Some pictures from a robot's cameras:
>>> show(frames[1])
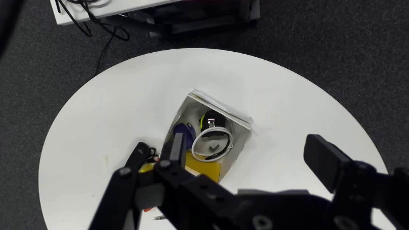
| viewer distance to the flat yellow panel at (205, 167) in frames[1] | 61 centimetres |
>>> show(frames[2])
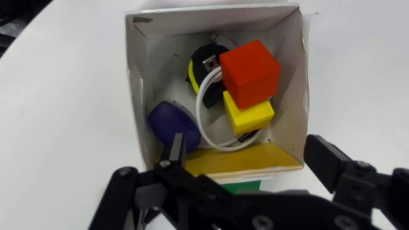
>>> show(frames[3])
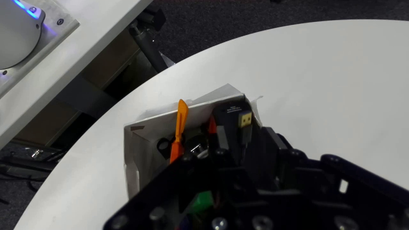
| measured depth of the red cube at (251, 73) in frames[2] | 23 centimetres |
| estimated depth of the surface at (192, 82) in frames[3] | 43 centimetres |
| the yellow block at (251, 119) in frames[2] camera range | 27 centimetres |
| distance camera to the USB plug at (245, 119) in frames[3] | 26 centimetres |
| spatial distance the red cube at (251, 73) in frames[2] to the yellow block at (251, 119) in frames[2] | 6 centimetres |
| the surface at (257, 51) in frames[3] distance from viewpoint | 42 centimetres |
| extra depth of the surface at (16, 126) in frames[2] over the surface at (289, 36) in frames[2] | 7 centimetres |
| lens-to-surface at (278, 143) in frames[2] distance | 31 centimetres |
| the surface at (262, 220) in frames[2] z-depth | 7 centimetres |
